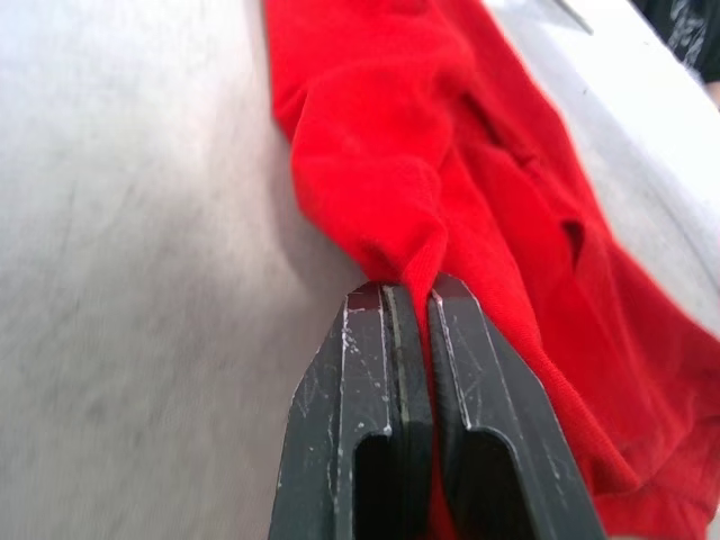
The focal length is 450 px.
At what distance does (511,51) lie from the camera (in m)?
0.215

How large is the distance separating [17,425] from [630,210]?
327 mm

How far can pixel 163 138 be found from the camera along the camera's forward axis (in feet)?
0.455

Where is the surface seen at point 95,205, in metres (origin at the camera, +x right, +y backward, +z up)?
(-0.069, -0.117, 0.016)

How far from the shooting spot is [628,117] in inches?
15.15

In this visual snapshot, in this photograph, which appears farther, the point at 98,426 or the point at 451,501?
the point at 98,426

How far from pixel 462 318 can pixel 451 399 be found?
0.015 meters

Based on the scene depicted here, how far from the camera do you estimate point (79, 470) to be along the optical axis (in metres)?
0.087

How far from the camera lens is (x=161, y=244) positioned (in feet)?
0.391

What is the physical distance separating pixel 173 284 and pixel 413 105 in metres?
0.097

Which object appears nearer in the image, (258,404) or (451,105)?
(258,404)

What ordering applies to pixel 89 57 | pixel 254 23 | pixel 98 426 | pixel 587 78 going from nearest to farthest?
1. pixel 98 426
2. pixel 89 57
3. pixel 254 23
4. pixel 587 78

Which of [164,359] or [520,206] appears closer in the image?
[164,359]

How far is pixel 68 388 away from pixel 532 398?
0.300 ft

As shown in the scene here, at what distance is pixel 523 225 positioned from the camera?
170 mm

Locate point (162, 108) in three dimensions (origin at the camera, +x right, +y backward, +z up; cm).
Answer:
(-6.4, -14.5, 5.2)

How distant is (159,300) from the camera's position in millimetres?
111

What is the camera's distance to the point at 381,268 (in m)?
0.091

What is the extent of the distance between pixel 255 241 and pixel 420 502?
0.091 metres

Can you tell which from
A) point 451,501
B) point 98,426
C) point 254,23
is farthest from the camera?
point 254,23

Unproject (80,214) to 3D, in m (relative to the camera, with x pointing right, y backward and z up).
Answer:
(-0.071, -0.114, 0.013)

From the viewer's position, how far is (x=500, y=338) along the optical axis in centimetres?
6.9

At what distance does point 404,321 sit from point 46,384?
77mm
